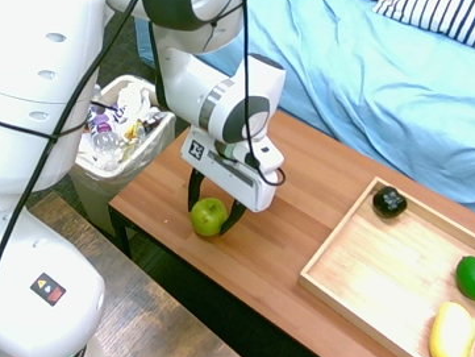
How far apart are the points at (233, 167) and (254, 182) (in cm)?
5.1
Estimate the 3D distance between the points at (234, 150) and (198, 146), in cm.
10.7
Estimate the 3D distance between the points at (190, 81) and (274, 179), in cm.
24.0
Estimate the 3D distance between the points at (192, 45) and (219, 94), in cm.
18.0
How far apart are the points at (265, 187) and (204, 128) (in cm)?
16.3
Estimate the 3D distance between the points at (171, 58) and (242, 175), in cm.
27.7
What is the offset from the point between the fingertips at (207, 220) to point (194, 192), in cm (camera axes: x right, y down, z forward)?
-2.6, -5.4, -0.1
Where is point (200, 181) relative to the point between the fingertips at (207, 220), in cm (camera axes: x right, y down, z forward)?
-1.3, -7.9, -1.5
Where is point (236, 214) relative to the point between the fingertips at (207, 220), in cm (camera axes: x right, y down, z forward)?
5.1, -2.5, -6.6
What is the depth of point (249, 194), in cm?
92.8
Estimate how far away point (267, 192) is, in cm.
91.4
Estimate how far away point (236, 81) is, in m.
0.826
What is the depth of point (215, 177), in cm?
97.6
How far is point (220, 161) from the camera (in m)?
0.965
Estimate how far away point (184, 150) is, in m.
1.019
